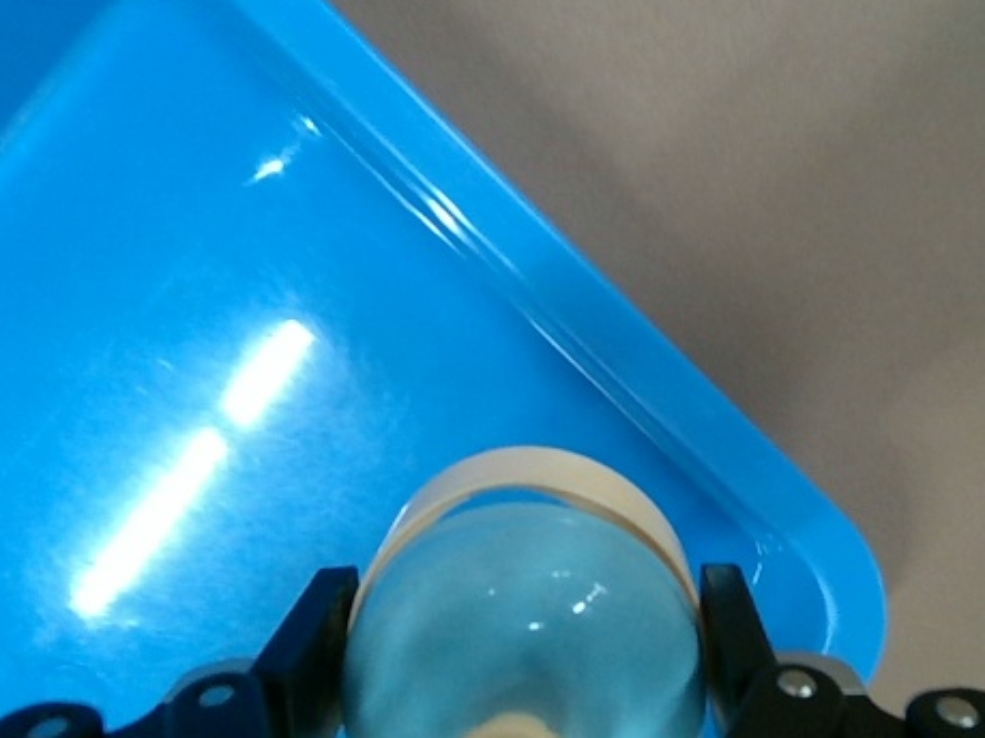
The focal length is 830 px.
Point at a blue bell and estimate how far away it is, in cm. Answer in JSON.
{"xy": [535, 606], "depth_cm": 11.8}
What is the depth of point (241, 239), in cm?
20.7
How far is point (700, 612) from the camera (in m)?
0.138
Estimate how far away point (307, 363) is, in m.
0.212
